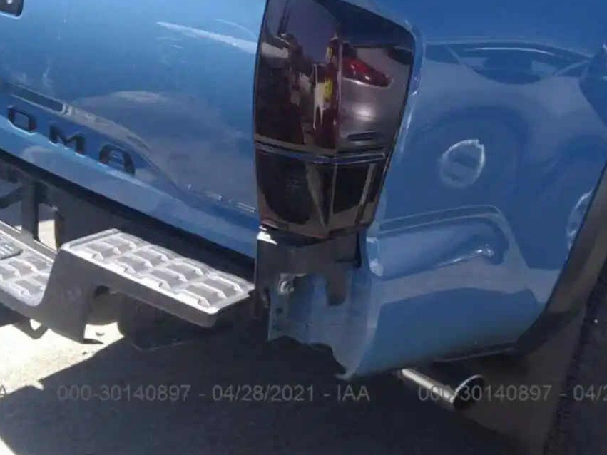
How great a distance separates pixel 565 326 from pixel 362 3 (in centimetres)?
104

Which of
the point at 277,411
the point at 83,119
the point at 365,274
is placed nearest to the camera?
the point at 365,274

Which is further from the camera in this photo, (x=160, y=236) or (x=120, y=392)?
(x=120, y=392)

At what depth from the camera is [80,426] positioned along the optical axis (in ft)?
11.6

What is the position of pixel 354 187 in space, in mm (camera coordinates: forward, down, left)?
(2155, -78, -98)

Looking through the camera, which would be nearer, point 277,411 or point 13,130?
point 13,130

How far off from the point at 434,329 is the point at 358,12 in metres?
0.71

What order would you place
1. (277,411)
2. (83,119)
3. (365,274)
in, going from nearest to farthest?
(365,274) → (83,119) → (277,411)

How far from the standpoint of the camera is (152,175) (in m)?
2.54

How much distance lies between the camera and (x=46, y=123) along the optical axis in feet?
9.15

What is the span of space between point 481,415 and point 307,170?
94cm

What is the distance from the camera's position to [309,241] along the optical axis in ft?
7.22

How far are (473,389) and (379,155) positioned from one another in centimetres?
83

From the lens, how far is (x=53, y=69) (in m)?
2.65

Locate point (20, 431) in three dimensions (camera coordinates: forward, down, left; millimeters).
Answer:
(3487, 603, 837)

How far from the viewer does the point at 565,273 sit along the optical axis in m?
2.62

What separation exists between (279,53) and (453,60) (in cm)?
36

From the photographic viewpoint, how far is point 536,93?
7.88ft

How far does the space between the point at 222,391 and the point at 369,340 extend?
161cm

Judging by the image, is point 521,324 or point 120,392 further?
point 120,392

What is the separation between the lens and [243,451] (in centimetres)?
343

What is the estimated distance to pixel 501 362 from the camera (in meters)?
2.71

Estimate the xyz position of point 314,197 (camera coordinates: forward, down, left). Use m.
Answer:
(2.14, -0.06, -0.02)
